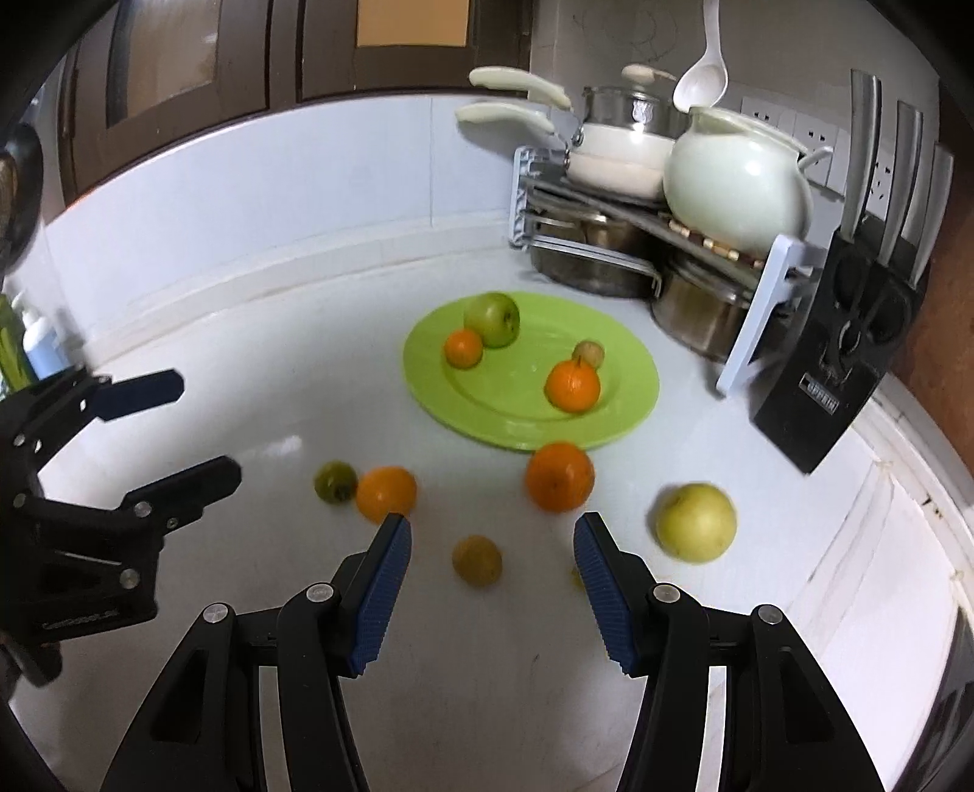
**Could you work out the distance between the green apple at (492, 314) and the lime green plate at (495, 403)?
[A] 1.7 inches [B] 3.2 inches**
B

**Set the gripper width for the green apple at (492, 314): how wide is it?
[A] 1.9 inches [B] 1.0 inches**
A

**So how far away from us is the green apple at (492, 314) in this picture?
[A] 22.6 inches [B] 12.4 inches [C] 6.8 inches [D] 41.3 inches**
B

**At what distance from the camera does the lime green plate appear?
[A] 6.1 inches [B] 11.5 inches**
B

